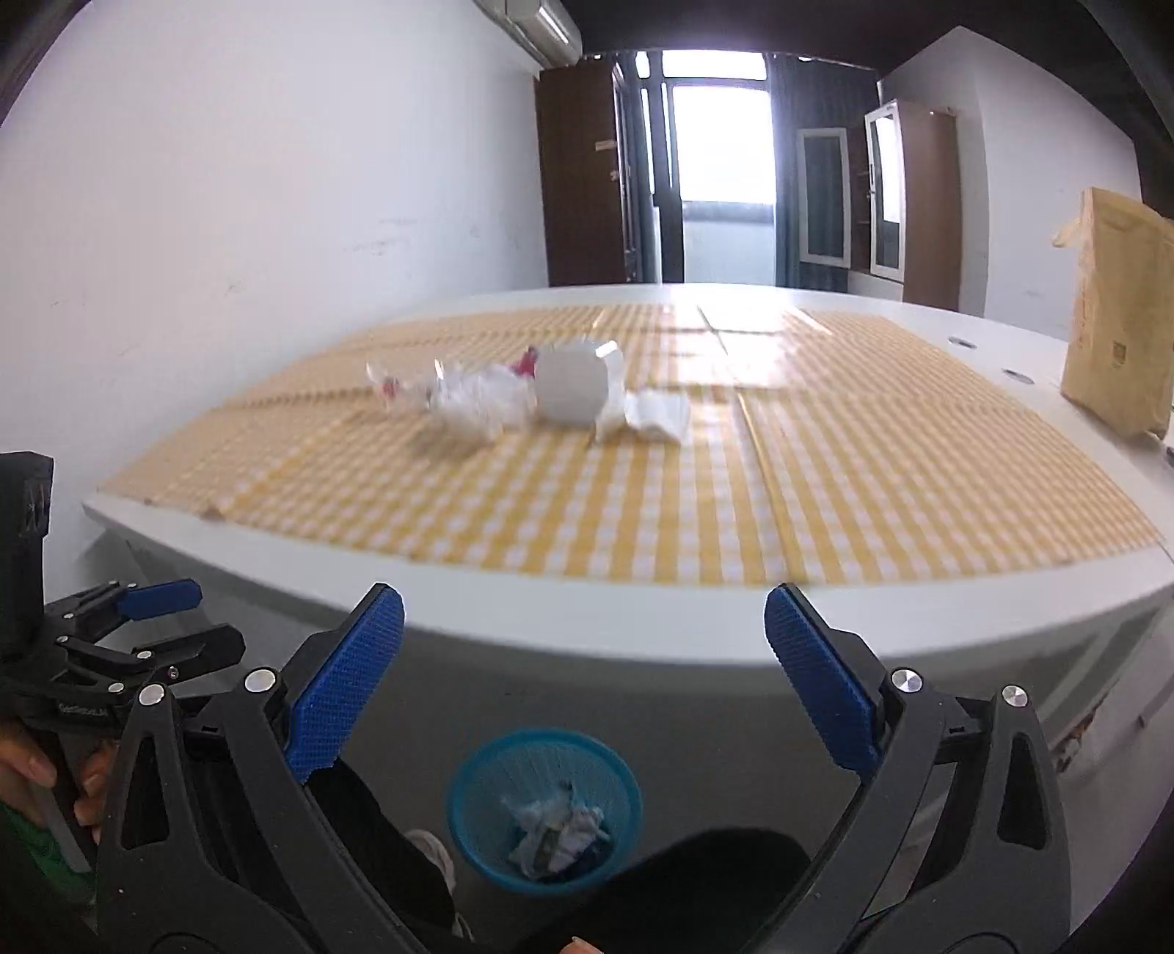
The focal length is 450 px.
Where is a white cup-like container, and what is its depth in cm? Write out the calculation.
Position in the image: (580, 376)
Endpoints: (535, 384), (624, 384)
Apparent size = 624 - 535 = 89 px
Actual size: about 7.2 cm
Depth = focal length * actual size / apparent size = 450 * 7.2 / 89 = 36.4 cm
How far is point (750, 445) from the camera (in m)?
0.32
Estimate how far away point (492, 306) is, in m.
1.03
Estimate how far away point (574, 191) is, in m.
2.17
